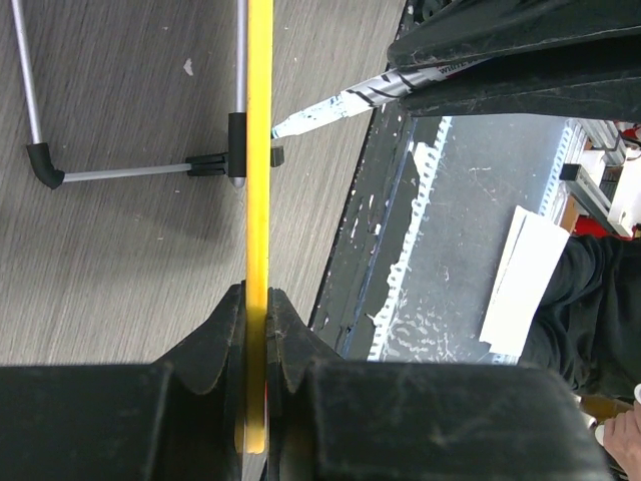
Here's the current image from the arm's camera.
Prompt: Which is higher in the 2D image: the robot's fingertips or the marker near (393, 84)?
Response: The marker near (393, 84).

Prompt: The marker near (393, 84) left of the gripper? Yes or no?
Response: No.

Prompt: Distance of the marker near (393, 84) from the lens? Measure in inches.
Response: 6.0

